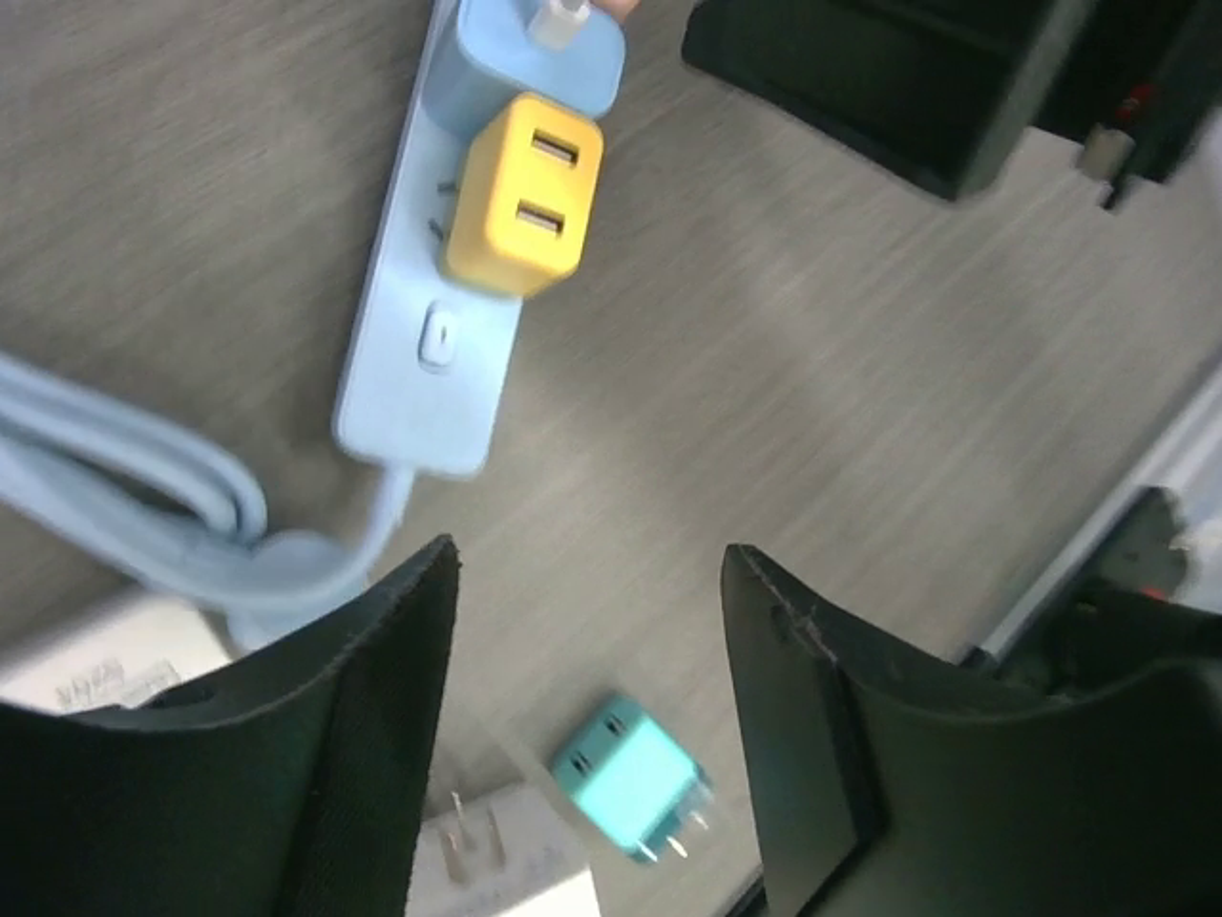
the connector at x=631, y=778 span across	2.0 in.
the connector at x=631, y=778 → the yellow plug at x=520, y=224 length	7.6 in.
